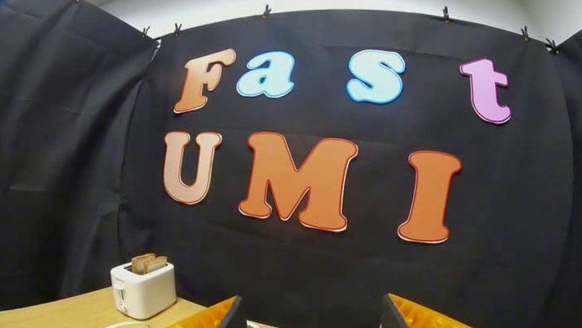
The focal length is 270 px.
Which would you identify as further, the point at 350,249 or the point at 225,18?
the point at 225,18

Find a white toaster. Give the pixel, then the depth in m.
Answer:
(142, 288), 0.561 m

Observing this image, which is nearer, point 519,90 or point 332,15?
point 519,90

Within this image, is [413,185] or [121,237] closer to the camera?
[413,185]

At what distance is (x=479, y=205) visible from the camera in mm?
624

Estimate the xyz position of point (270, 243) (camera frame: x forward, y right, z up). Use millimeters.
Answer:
(796, -65, -278)

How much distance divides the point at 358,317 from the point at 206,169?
2.490ft

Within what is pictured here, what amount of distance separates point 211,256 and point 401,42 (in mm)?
1087

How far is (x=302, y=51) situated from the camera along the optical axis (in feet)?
3.003

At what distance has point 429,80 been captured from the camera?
0.746 metres

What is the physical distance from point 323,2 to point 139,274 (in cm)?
136.7

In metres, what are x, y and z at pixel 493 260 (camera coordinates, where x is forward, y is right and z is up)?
(0.571, 0.589, -0.308)

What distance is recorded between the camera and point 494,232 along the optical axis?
590 mm

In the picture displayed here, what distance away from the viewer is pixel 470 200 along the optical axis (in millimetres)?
637

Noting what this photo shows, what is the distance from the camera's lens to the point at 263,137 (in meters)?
0.878

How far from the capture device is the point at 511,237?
566 millimetres

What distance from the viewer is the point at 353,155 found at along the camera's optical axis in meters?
0.767

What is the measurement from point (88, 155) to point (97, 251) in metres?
0.466
